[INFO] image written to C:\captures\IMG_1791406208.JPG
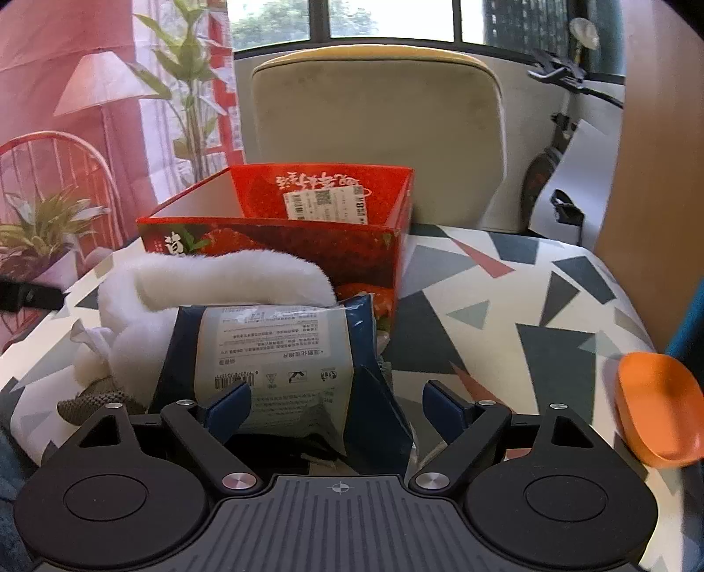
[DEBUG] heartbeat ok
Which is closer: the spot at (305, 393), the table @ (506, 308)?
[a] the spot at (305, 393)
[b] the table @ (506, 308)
[a] the spot at (305, 393)
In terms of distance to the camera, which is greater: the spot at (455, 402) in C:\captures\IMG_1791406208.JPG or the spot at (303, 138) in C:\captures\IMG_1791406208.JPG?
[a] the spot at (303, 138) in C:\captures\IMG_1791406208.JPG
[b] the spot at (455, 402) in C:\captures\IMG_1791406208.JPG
[a] the spot at (303, 138) in C:\captures\IMG_1791406208.JPG
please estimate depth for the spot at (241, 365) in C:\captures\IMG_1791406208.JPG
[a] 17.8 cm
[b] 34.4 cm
[a] 17.8 cm
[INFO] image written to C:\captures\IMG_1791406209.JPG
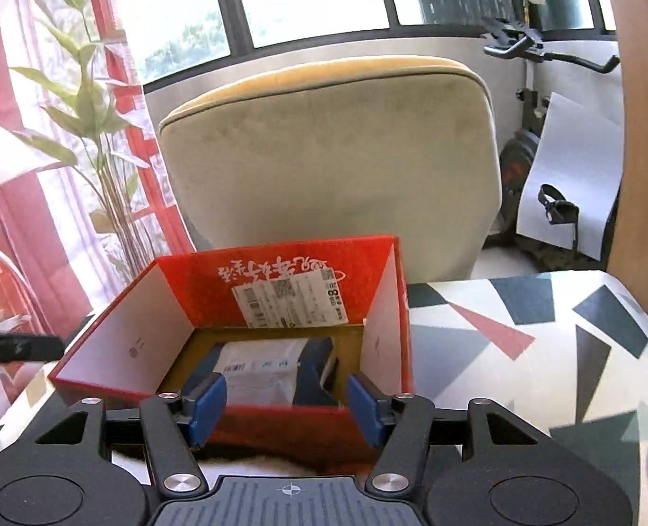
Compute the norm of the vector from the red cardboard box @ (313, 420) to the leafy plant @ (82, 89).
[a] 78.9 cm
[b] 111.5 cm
[a] 78.9 cm
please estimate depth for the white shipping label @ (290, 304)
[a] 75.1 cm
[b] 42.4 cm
[b] 42.4 cm
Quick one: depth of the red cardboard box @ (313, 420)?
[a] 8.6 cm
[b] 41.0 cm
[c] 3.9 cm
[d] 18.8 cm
[d] 18.8 cm
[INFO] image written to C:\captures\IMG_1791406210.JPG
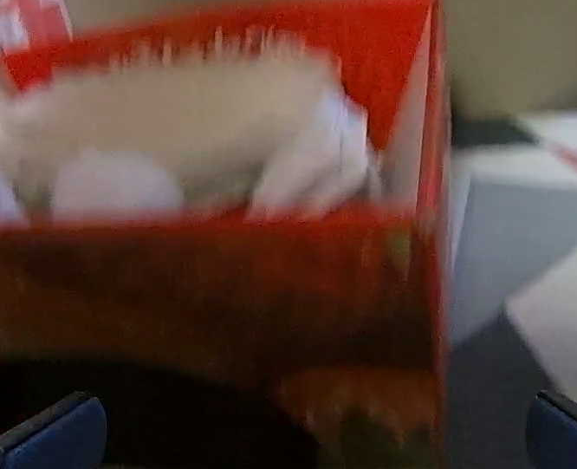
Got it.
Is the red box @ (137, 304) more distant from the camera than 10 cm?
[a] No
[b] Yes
[b] Yes
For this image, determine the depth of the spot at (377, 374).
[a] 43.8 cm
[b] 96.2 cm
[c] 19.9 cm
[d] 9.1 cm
[c] 19.9 cm
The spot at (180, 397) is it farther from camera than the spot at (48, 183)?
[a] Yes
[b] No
[b] No
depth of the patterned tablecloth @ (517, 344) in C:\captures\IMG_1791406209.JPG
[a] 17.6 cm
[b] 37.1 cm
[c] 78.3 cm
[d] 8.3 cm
[b] 37.1 cm
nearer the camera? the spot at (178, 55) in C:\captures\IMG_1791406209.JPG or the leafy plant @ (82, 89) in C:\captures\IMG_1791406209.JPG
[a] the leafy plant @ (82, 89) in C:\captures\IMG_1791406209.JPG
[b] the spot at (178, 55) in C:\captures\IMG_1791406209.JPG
[a] the leafy plant @ (82, 89) in C:\captures\IMG_1791406209.JPG
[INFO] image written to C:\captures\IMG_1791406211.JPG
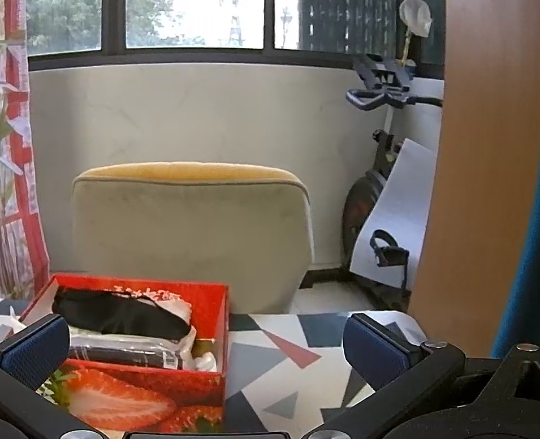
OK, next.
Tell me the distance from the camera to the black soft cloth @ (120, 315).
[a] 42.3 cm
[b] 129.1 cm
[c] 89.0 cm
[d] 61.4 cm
[d] 61.4 cm
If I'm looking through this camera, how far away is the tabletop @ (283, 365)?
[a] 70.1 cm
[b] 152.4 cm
[a] 70.1 cm
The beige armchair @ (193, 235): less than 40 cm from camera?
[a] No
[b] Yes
[a] No
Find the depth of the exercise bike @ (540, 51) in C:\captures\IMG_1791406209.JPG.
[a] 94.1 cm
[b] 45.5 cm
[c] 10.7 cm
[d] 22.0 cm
[a] 94.1 cm
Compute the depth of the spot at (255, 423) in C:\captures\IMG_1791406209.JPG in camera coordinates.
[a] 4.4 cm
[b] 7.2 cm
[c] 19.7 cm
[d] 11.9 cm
[c] 19.7 cm
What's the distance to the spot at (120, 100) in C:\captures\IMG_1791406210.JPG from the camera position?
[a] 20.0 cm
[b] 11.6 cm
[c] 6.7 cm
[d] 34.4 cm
[d] 34.4 cm
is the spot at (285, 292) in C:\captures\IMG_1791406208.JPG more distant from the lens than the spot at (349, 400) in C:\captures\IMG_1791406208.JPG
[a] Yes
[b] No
[a] Yes
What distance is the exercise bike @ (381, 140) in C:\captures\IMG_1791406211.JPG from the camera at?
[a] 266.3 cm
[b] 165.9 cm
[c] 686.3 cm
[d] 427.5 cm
[b] 165.9 cm
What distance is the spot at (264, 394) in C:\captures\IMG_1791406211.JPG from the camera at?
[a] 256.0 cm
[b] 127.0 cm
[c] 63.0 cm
[c] 63.0 cm
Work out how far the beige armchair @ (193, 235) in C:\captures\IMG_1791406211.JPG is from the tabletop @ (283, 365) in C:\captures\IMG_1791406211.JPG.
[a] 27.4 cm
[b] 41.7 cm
[a] 27.4 cm
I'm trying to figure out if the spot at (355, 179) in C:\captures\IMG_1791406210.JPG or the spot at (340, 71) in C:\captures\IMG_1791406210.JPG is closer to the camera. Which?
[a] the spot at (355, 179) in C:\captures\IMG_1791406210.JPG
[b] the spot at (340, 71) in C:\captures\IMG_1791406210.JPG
[a] the spot at (355, 179) in C:\captures\IMG_1791406210.JPG
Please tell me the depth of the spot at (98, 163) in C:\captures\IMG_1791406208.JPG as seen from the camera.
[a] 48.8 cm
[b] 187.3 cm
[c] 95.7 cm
[a] 48.8 cm
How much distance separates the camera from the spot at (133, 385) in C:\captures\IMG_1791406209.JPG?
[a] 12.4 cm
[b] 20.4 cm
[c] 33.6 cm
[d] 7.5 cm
[c] 33.6 cm
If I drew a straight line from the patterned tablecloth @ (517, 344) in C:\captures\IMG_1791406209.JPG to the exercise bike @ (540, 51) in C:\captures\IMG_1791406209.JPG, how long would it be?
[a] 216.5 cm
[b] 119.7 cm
[b] 119.7 cm
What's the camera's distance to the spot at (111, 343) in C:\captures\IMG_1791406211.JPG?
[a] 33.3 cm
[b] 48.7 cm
[b] 48.7 cm
